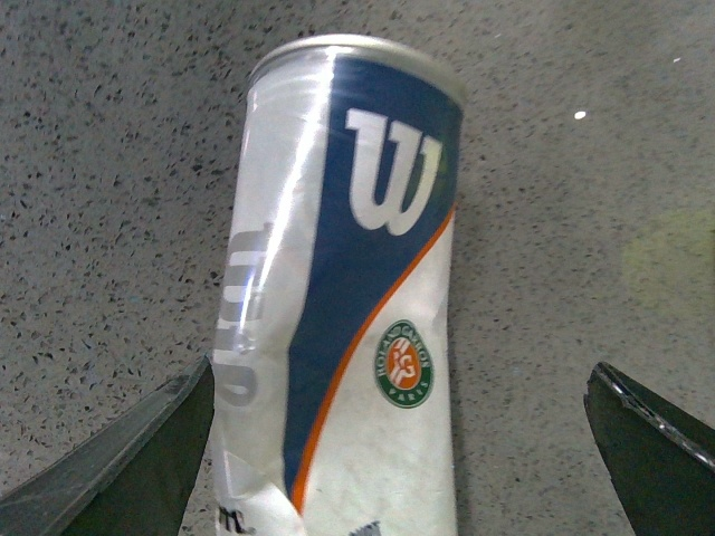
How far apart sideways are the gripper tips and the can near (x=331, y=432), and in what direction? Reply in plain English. Relative to the jaws, the side-to-side position of the can near (x=331, y=432) is 15 millimetres left.
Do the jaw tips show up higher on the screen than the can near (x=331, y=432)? Yes.
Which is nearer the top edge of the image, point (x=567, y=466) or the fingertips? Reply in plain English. The fingertips are nearer the top of the image than point (x=567, y=466).
